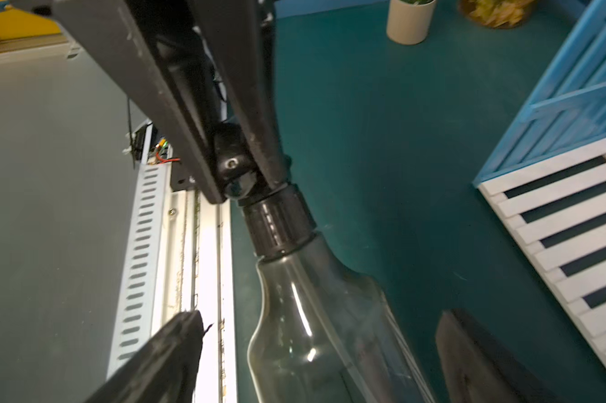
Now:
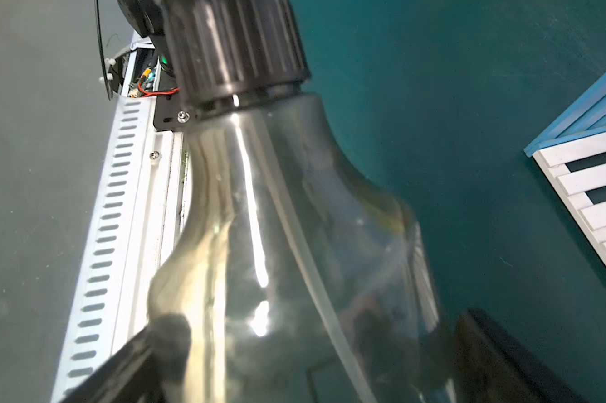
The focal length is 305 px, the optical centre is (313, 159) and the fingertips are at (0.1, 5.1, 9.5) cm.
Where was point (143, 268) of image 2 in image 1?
[167, 305]
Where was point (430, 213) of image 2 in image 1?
[399, 241]
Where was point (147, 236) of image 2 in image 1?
[169, 279]
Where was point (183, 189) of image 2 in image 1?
[196, 239]
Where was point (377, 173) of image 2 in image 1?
[356, 212]
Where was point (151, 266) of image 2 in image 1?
[175, 304]
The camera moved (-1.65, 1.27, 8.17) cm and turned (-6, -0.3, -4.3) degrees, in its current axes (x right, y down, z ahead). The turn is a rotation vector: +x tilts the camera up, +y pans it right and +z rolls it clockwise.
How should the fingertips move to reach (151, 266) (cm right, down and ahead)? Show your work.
Same point in image 1: (175, 304)
Lens distortion: small
Corrected for the turn = (175, 304) rotated by (6, 0.3, 4.3) degrees = (174, 256)
Parallax in x = 174 - 151 = 23 px
Pixels from centre = 174 - 313 = -139 px
Depth = (focal length × move right - pixels from centre × move ahead) / parallax = (305 × (-1.65) - (-139) × 8.17) / 23 = (-503.25 - (-1135.63)) / 23 = 632.38 / 23 = 27.5 cm
Right of the camera ≈ -14.7 cm
Down from the camera ≈ 9.0 cm
From the fingertips = (right, down, depth) - fingertips = (-14.7, 9.0, 27.5) - (0.1, 5.1, 9.5) = (-14.8, 3.9, 18.0) cm
Is that point where the fingertips would close? no
